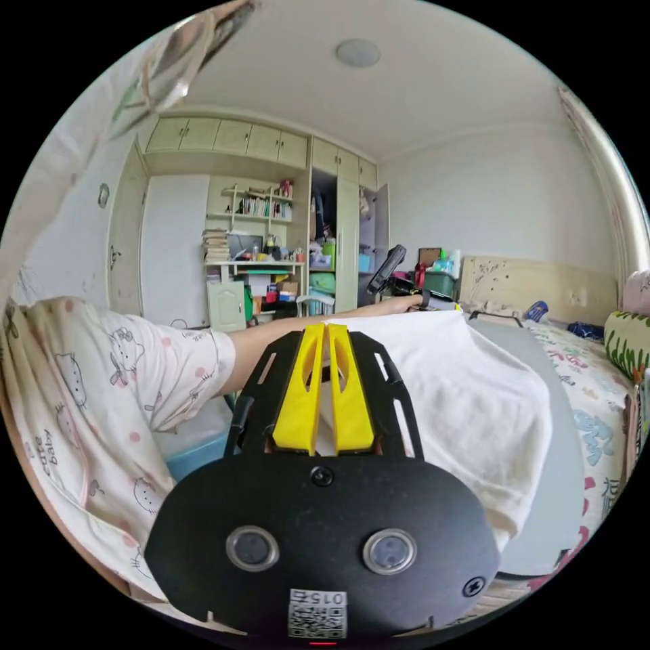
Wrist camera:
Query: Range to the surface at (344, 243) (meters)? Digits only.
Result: 2.80
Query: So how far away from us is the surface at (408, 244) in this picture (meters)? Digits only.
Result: 2.66
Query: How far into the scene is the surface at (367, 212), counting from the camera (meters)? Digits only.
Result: 3.05
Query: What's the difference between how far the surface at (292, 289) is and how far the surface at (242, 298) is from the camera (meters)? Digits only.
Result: 0.41
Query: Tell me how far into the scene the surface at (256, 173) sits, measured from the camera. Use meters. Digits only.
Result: 2.23
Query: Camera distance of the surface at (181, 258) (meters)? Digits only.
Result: 2.12
